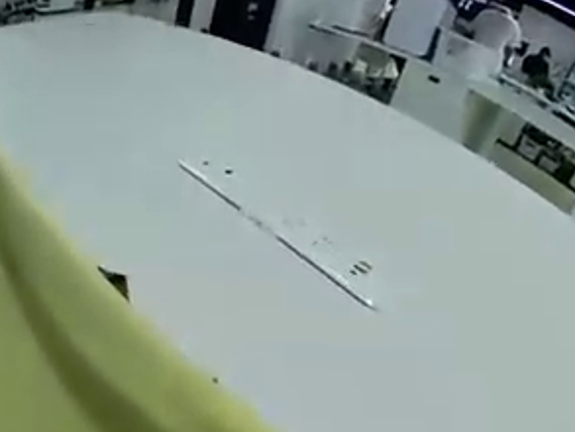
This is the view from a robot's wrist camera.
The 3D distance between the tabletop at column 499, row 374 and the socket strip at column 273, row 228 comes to 25.3 cm.
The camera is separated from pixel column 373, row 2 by 235.6 cm.
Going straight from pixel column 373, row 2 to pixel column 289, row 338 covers 258.3 cm.
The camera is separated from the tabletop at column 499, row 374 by 30.6 cm.
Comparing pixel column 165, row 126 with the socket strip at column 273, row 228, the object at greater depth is pixel column 165, row 126.
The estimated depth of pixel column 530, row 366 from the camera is 32.2 cm.
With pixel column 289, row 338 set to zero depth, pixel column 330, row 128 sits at 40.0 cm.
